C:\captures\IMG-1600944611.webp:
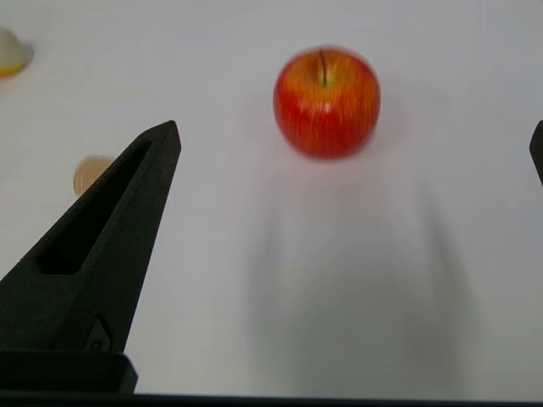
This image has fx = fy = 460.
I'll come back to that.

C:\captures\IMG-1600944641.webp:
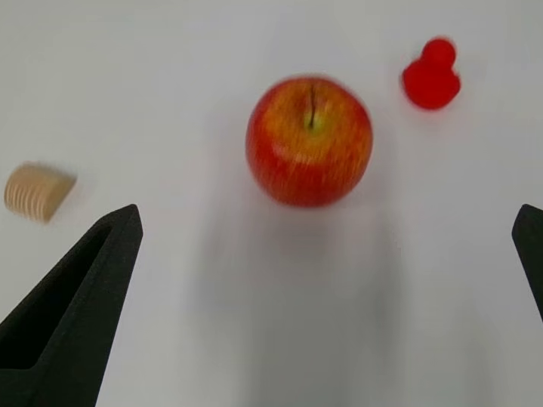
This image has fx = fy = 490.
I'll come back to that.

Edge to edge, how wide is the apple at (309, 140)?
A grasp on the apple at (309, 140) requires a jaw opening of about 7.7 cm.

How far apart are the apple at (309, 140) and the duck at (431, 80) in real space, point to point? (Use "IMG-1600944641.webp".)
The real-world distance between the apple at (309, 140) and the duck at (431, 80) is approximately 14.5 cm.

